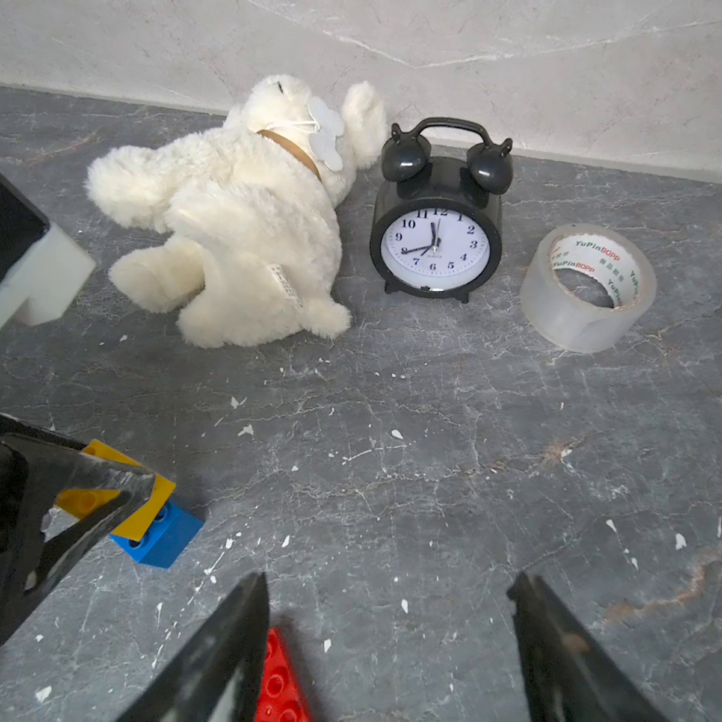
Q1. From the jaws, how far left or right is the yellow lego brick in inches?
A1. left by 5.4

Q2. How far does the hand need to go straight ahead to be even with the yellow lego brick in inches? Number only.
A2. 3.4

